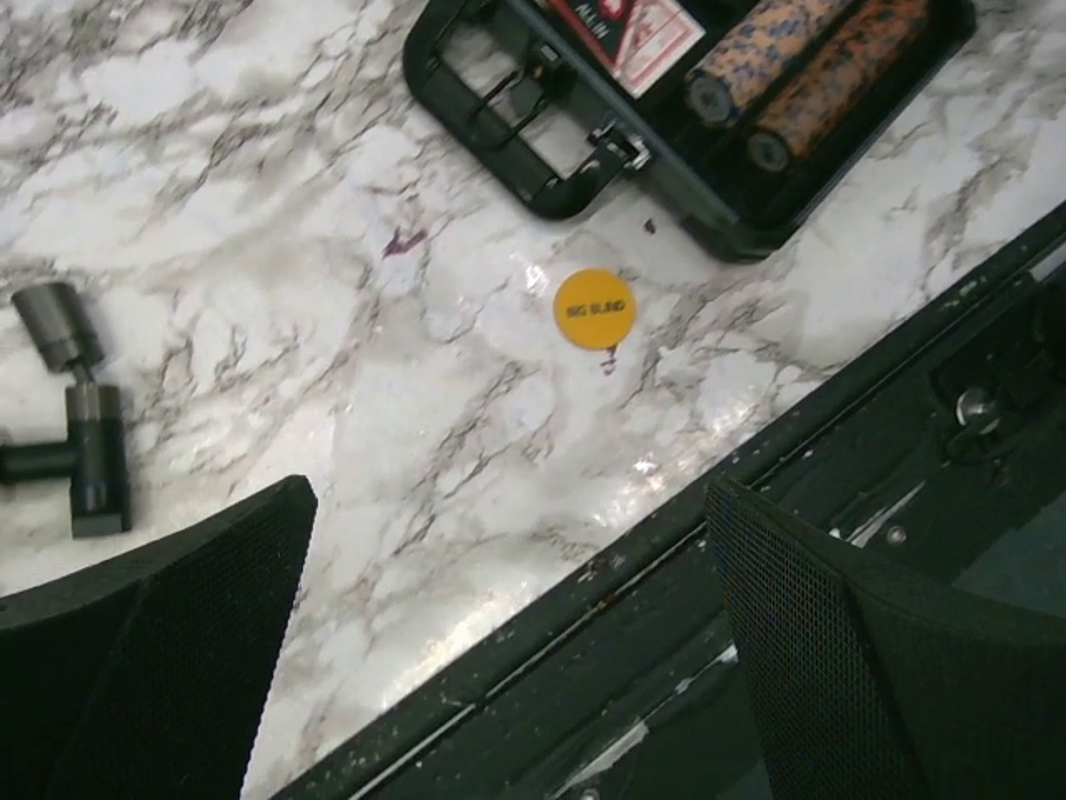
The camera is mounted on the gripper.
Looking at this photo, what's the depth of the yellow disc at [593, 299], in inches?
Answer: Looks like 15.0 in.
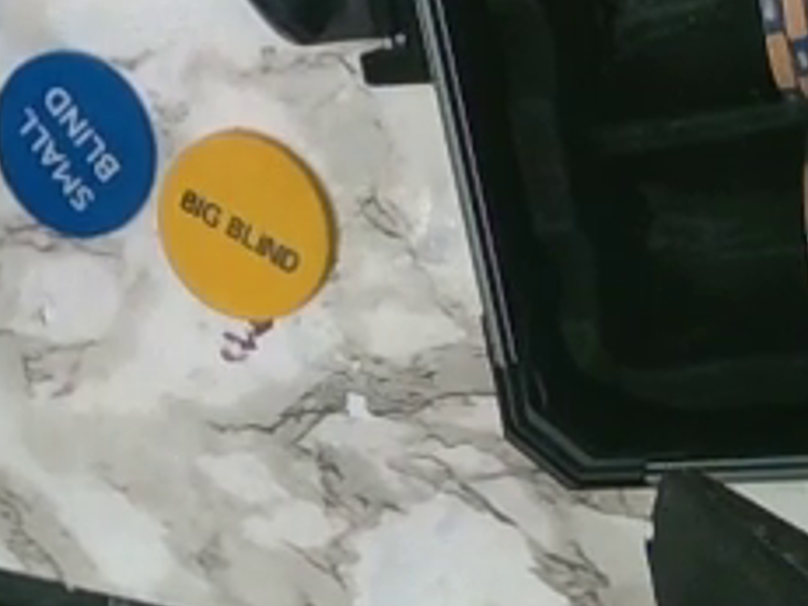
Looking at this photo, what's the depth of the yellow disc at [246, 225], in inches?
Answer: Looks like 13.3 in.
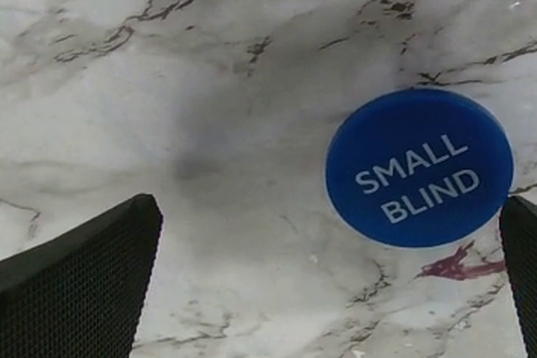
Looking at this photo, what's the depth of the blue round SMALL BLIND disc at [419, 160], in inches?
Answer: Looks like 6.0 in.
